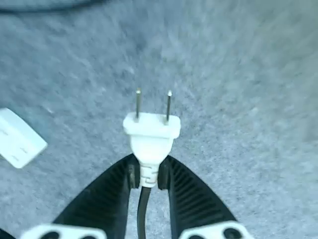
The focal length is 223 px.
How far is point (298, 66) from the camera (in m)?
0.189
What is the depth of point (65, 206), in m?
0.244
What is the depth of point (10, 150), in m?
0.194
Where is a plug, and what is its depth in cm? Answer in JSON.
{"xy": [150, 130], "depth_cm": 11.2}
